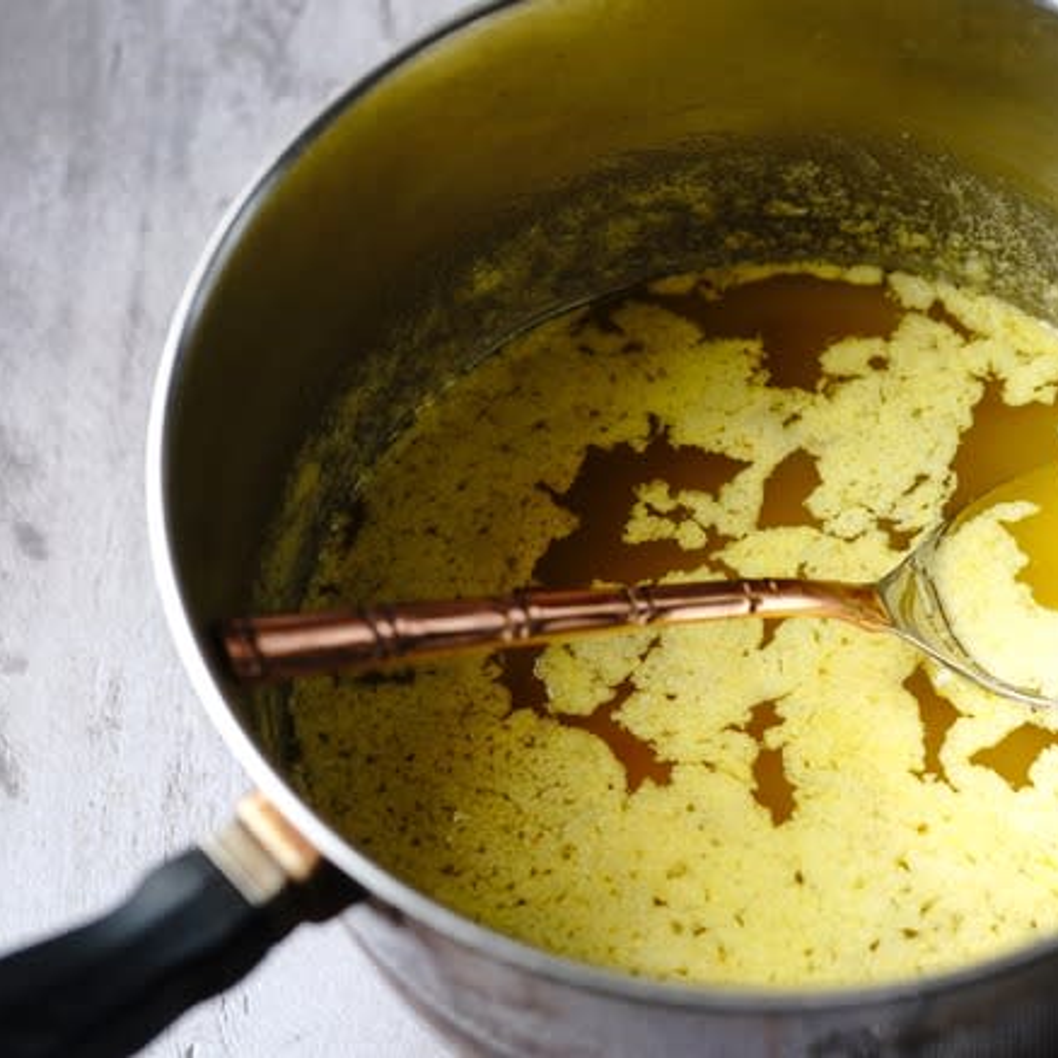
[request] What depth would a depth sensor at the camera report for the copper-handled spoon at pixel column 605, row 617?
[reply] 44.1 cm
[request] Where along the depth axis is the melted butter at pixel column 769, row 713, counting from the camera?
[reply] 48.0 cm
